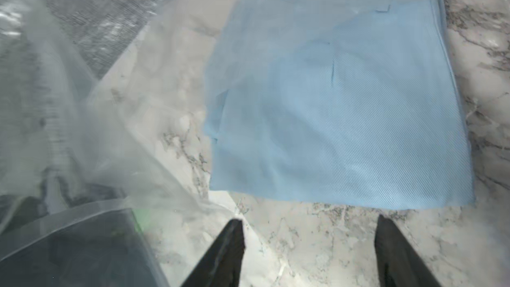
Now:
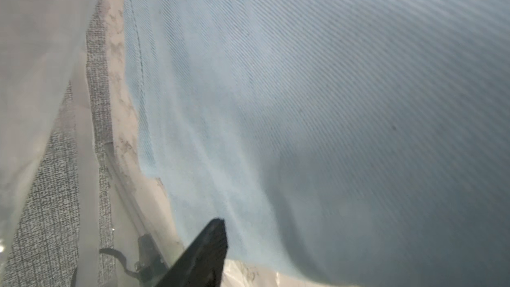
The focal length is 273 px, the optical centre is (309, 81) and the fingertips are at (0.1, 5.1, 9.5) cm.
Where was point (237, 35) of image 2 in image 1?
[324, 97]
